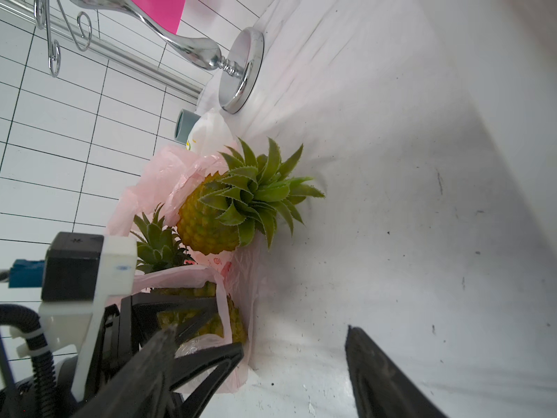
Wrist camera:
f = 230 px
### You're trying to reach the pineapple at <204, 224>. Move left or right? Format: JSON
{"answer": "left"}

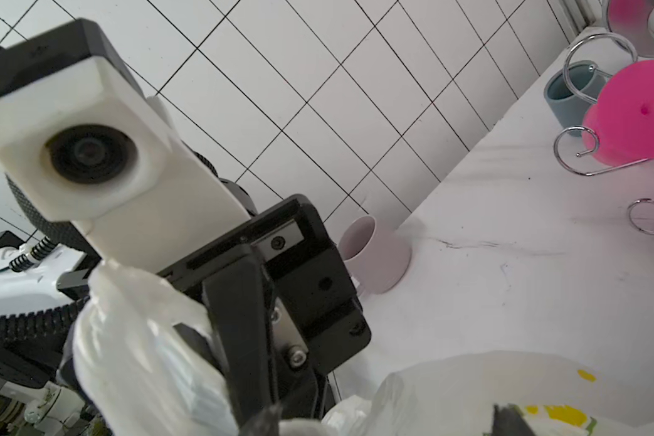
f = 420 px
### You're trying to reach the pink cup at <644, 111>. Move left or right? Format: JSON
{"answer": "right"}

